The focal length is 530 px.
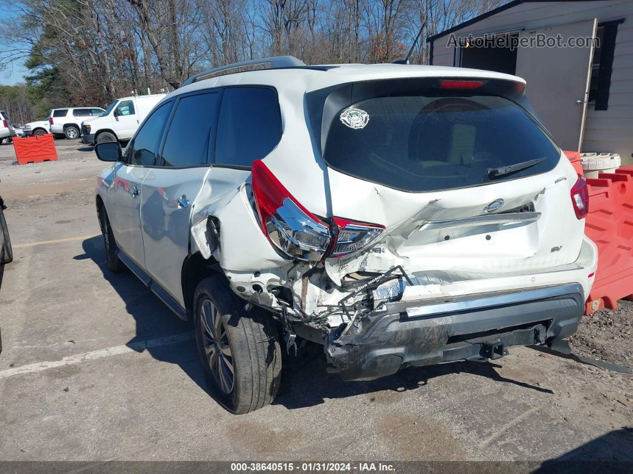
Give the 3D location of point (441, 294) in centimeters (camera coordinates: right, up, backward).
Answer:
(61, -28, -258)

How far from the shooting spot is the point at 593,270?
120 inches

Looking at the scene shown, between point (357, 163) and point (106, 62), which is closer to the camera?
point (357, 163)

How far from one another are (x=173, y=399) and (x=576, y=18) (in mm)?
8926

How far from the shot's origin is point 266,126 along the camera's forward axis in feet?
9.64

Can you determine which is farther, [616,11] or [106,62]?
[106,62]

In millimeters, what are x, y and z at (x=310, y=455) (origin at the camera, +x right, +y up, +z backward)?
(-30, -1157, -2797)

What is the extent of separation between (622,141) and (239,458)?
27.7ft

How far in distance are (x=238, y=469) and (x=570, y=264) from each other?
7.08 feet

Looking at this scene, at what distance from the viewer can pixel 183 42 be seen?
31.7 meters

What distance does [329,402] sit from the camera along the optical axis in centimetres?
331

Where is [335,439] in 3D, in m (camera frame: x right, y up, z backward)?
(0.11, -1.12, -2.92)

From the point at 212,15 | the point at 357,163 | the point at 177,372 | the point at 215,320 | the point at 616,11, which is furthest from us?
the point at 212,15

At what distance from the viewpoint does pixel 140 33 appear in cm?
3306

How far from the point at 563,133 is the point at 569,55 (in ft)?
4.36

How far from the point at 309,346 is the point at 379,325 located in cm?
83

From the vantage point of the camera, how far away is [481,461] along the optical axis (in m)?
2.68

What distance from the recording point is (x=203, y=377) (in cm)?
364

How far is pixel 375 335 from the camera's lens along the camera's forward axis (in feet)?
7.95

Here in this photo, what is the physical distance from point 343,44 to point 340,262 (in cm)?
2806

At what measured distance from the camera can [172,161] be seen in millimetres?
3875

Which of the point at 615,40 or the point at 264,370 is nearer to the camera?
the point at 264,370

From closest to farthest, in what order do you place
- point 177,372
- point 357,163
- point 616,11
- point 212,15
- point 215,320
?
point 357,163 < point 215,320 < point 177,372 < point 616,11 < point 212,15
